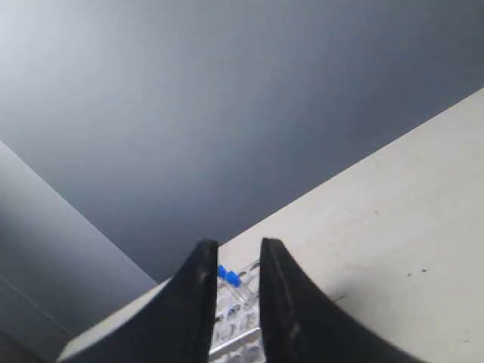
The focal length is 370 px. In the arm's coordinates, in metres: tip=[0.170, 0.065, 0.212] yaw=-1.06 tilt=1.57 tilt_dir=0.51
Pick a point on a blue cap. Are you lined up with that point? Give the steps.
Blue cap: at (229, 276)
Where the gripper would land if it went straight down: below the picture
Gap right in the picture ≈ -0.137 m
Gap up in the picture ≈ 0.257 m
Picture right, in the arm's axes = (cos(yaw), sin(yaw)) = (cos(-1.06), sin(-1.06)) = (0.489, -0.872)
Picture up, in the arm's axes = (-sin(yaw), cos(yaw)) = (0.872, 0.489)
Move = gap right × picture right + gap up × picture up = -0.137 × (0.489, -0.872) + 0.257 × (0.872, 0.489) = (0.157, 0.245) m
Goal = tip + move = (0.170, 0.065) + (0.157, 0.245) = (0.327, 0.310) m
Distance to move = √(0.157² + 0.245²) = 0.291 m
Lined up (within 0.02 m)? 0.291 ≥ 0.02, so no
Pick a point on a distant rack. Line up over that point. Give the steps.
Distant rack: at (240, 342)
Where the gripper would land if it went straight down: below the picture
Gap right in the picture ≈ -0.140 m
Gap up in the picture ≈ 0.179 m
Picture right, in the arm's axes = (cos(yaw), sin(yaw)) = (cos(-1.06), sin(-1.06)) = (0.489, -0.872)
Picture up, in the arm's axes = (-sin(yaw), cos(yaw)) = (0.872, 0.489)
Move = gap right × picture right + gap up × picture up = -0.140 × (0.489, -0.872) + 0.179 × (0.872, 0.489) = (0.088, 0.210) m
Goal = tip + move = (0.170, 0.065) + (0.088, 0.210) = (0.258, 0.275) m
Distance to move = √(0.088² + 0.210²) = 0.228 m
Lined up already (within 0.02 m)? 0.228 ≥ 0.02, so no
